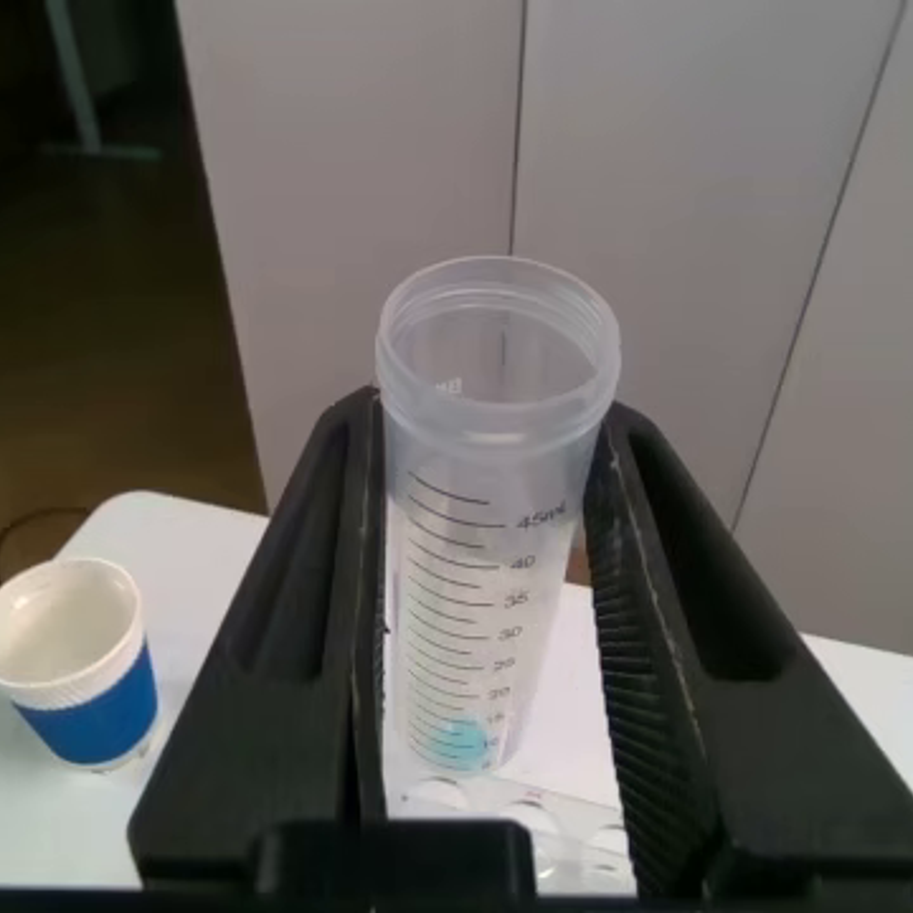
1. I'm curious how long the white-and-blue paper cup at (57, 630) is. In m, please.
I'd put the white-and-blue paper cup at (57, 630) at 0.100m.
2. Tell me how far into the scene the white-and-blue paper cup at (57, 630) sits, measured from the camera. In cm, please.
39.8cm from the camera.
